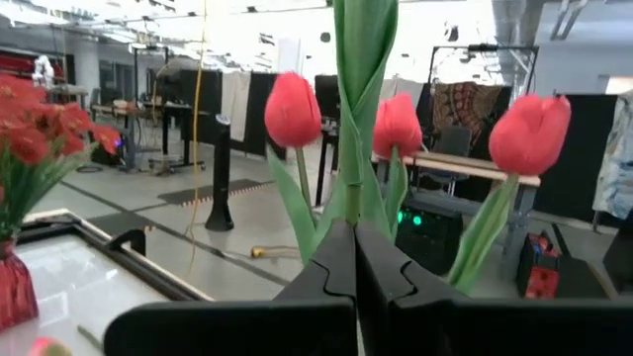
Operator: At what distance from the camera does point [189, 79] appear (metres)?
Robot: 4.225 metres
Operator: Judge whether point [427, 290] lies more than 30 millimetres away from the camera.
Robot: yes
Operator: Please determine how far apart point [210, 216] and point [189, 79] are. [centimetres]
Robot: 224.4 centimetres
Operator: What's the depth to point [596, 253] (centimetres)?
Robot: 325.8 centimetres
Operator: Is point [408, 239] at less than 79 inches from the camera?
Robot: no
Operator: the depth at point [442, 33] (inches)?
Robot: 172.9 inches
